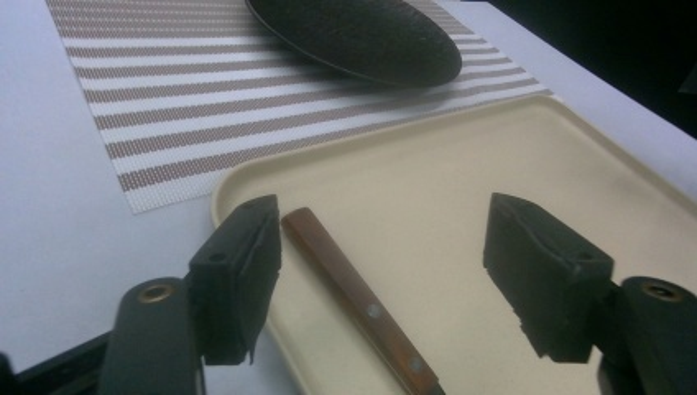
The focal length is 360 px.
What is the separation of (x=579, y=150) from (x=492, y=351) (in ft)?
0.839

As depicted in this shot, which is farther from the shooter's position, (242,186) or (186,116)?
(186,116)

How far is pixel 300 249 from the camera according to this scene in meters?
0.175

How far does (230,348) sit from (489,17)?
624 millimetres

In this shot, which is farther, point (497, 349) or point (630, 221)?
point (630, 221)

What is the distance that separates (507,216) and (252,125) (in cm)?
18.0

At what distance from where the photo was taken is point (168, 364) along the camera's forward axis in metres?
0.051

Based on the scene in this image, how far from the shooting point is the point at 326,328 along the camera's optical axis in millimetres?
155

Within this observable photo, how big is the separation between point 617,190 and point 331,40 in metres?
0.286

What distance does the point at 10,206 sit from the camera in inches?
5.97

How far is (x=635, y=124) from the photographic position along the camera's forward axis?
0.439 meters

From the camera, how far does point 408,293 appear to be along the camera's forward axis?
0.587 ft

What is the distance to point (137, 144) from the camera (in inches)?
7.55

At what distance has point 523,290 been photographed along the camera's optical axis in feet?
0.268

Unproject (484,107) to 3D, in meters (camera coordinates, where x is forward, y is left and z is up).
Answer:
(0.314, -0.119, 0.079)

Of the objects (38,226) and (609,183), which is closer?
(38,226)

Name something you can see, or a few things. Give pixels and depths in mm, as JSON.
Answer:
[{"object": "wooden handle", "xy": [362, 303], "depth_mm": 159}]

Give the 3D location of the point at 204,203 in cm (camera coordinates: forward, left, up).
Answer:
(18.1, 7.3, -0.3)
